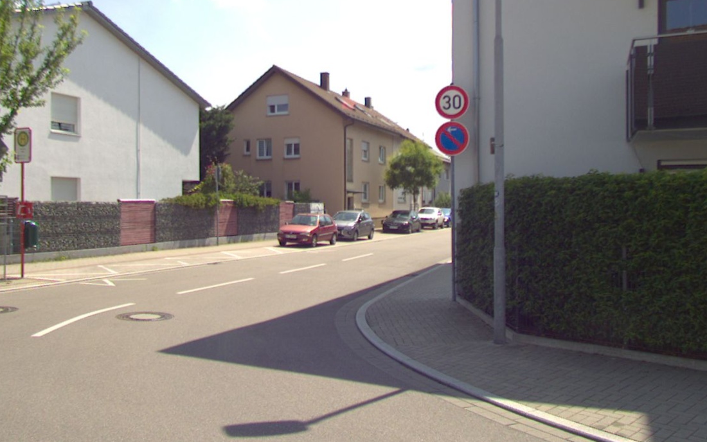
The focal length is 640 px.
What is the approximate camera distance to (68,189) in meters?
22.3

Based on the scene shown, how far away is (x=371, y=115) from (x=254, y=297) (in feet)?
145

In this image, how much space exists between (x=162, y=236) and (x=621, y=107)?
16.7 m

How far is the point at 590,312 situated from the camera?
7434 mm

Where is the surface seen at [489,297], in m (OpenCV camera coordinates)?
(1.94, 1.07, 9.45)

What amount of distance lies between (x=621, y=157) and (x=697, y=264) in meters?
4.51

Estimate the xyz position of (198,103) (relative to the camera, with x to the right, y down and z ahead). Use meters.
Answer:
(-7.27, -5.37, 29.35)

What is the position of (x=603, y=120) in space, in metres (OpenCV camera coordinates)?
(4.10, -1.63, 10.92)

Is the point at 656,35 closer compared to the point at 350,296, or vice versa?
the point at 656,35

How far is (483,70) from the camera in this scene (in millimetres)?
11521

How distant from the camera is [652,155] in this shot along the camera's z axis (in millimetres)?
10705

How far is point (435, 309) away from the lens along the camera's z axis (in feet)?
36.2

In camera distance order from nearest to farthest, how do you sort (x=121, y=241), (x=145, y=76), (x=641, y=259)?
(x=641, y=259)
(x=121, y=241)
(x=145, y=76)

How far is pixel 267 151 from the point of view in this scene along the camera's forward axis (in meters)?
42.2

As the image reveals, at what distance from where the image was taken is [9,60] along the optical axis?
38.2 ft

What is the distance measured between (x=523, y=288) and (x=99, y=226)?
15.5 metres

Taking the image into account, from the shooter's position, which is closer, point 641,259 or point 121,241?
point 641,259

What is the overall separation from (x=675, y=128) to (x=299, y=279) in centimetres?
901

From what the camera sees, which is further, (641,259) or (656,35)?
(656,35)

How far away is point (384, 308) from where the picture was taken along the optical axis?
36.7 ft

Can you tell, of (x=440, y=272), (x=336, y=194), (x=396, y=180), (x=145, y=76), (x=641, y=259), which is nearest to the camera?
(x=641, y=259)

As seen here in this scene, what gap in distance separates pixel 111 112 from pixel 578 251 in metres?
20.9

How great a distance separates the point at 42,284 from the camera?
1321 cm
